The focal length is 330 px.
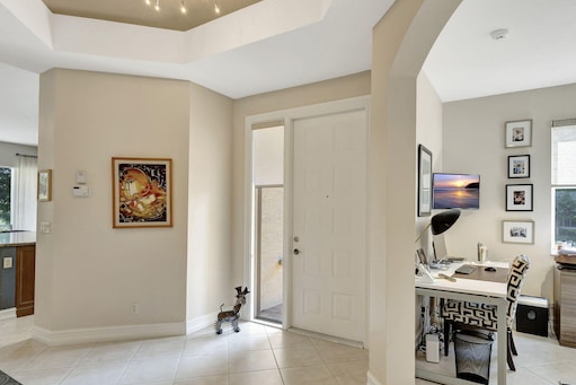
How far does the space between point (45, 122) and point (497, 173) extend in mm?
4879

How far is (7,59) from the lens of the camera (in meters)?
3.14

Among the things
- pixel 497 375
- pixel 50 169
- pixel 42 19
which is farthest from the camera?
pixel 50 169

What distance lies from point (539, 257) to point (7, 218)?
9557mm

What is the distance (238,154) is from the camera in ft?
13.0

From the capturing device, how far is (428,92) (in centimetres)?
348

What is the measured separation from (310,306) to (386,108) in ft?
7.20

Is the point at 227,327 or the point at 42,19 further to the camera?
the point at 227,327

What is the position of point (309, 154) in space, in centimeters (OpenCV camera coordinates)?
(23, -40, 351)

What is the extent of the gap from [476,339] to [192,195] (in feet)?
9.63

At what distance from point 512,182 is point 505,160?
264mm

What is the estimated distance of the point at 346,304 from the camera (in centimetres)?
323

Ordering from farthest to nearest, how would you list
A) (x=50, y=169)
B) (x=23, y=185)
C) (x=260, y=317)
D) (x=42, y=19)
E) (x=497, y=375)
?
1. (x=23, y=185)
2. (x=260, y=317)
3. (x=50, y=169)
4. (x=42, y=19)
5. (x=497, y=375)

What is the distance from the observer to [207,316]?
3.67 metres

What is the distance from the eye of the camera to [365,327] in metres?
3.09

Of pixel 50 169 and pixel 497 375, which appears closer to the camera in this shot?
pixel 497 375

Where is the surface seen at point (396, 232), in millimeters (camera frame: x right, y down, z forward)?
(718, 262, 2162)

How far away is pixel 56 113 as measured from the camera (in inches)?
129

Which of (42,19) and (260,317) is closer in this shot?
(42,19)

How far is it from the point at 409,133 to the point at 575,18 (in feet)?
5.20

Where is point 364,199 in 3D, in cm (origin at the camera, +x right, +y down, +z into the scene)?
(74, 7, 316)

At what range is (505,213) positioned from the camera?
3805 mm

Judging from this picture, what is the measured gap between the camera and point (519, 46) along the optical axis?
280 cm
